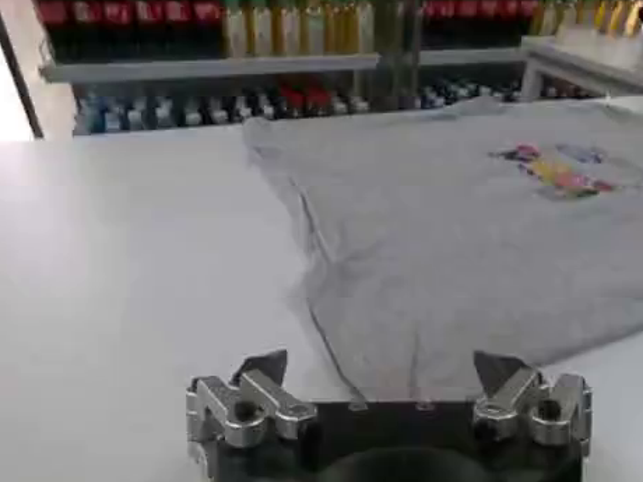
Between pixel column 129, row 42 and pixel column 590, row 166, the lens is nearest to pixel column 590, row 166.
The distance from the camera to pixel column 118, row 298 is 325 mm.
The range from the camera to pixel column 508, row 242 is 375 mm.
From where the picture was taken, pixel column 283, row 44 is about 1292 mm away.
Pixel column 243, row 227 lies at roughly 402 mm from the camera.
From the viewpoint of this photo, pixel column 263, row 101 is 1431 mm away.
